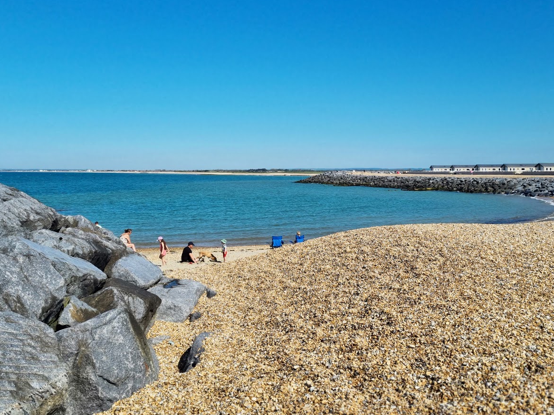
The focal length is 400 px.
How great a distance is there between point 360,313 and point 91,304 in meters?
5.98

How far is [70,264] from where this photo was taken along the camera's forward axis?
9489 millimetres

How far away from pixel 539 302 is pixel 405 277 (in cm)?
330

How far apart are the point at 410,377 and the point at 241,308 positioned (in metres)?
5.77

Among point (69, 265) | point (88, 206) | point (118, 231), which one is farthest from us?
point (88, 206)

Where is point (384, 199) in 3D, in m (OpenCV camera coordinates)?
(16.03, -1.20, 58.64)

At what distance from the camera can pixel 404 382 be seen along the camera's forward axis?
6.60 metres

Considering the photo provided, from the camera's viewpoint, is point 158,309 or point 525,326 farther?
point 158,309

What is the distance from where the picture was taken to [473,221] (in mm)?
32854

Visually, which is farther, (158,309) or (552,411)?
(158,309)

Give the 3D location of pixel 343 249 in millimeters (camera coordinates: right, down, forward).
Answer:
(2365, 1487, 14120)

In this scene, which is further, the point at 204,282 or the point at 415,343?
the point at 204,282

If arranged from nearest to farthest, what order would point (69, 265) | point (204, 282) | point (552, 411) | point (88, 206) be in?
point (552, 411), point (69, 265), point (204, 282), point (88, 206)

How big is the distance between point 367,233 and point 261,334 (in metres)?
7.38

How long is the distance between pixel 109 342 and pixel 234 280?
6.90 meters

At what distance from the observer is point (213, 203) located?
55.3m

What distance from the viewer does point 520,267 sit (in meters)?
10.9

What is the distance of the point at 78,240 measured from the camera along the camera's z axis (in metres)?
12.2

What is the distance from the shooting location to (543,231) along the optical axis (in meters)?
15.5

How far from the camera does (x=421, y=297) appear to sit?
973cm

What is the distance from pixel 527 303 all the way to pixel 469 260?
285cm

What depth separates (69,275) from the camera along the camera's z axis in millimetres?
9283

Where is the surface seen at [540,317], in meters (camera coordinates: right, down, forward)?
(5.57, 2.33, 8.12)
